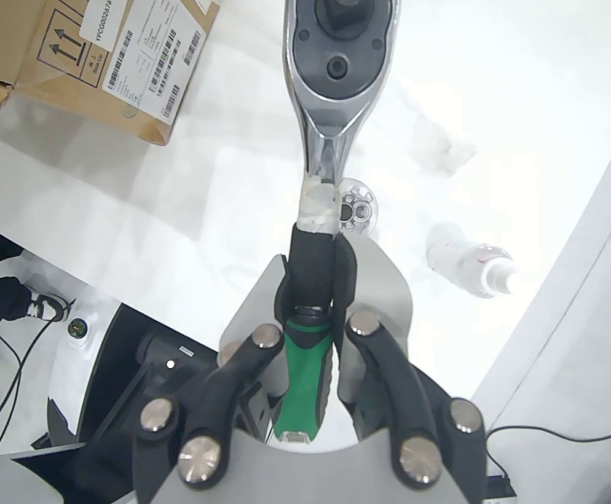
What's the depth of the ratchet wrench at pixel (x=341, y=37) in this frame? No need to be exact. Spell it out.
Answer:
Eighty-six millimetres
Determine the additional camera distance of the surface at (x=360, y=243) over the surface at (x=174, y=444). No need to be exact. Spell it out.
Answer:
Forty-eight millimetres
Give the depth of the surface at (x=453, y=386) relative to the camera. No need to be exact. Spell it out.
Answer:
Three hundred eighteen millimetres
What's the camera's distance to the surface at (x=117, y=118)? No need to be exact. Spell it out.
Answer:
Two hundred fifty-five millimetres
